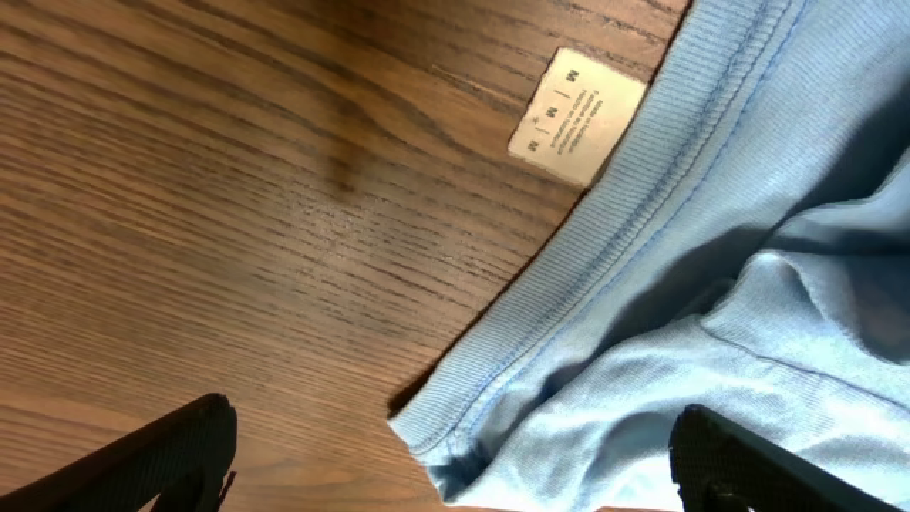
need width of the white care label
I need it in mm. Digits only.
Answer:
23
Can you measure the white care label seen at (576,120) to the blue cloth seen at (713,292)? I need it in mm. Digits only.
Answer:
67
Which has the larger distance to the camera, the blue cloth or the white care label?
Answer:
blue cloth
